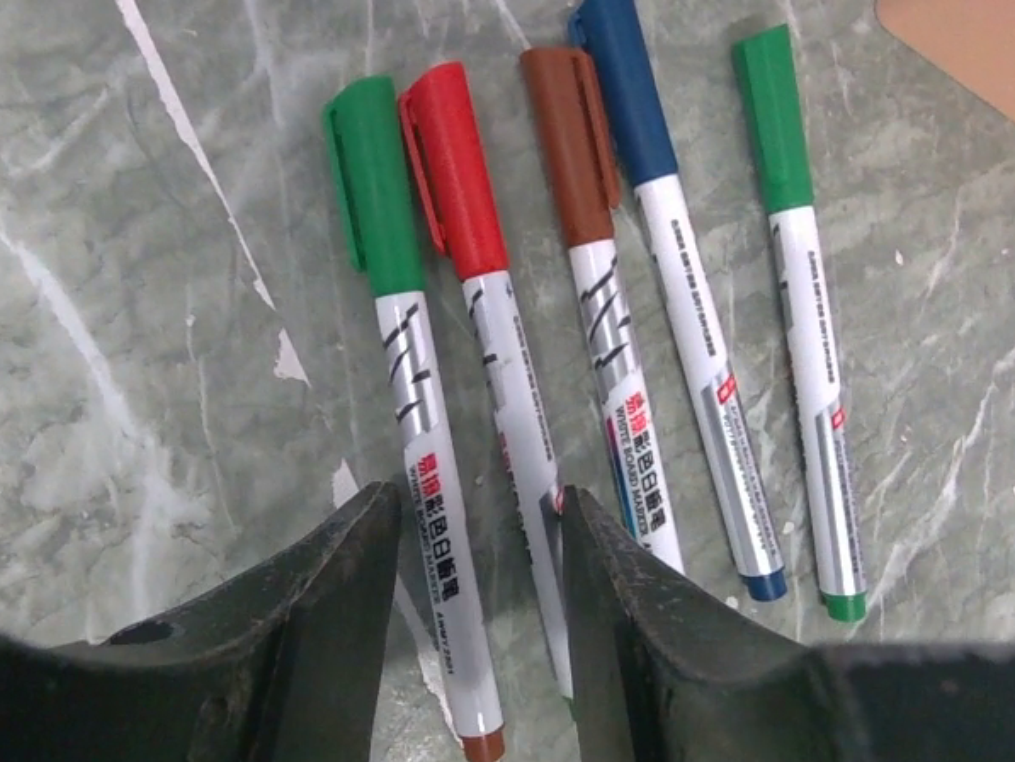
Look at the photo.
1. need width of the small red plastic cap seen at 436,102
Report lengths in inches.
0.6
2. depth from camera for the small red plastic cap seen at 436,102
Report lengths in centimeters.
14.2
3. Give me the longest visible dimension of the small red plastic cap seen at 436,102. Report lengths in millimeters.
40
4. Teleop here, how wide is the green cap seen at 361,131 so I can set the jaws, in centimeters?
1.4
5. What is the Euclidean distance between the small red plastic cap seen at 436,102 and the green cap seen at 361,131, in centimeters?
1.6
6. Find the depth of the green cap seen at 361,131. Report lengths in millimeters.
140
